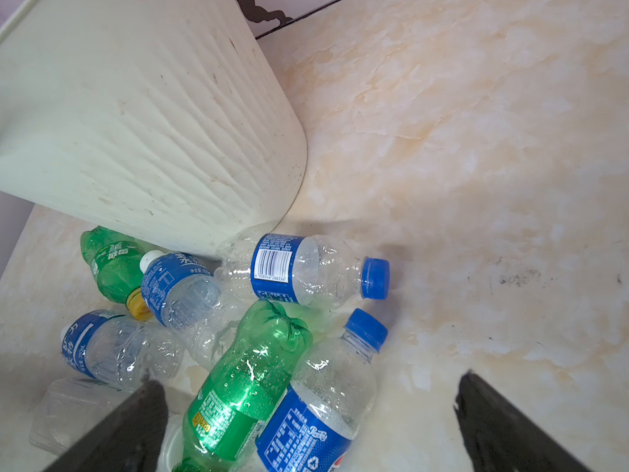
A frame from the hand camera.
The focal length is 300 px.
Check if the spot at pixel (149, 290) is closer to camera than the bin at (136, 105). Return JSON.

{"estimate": false}

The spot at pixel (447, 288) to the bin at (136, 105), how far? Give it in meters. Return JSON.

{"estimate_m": 0.250}

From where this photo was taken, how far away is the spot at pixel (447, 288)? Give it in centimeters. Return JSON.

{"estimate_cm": 24.3}

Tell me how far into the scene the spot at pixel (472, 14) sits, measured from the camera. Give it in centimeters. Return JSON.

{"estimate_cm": 32.5}

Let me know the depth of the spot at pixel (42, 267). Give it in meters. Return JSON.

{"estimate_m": 0.524}

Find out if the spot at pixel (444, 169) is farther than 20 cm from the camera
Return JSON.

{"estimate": true}

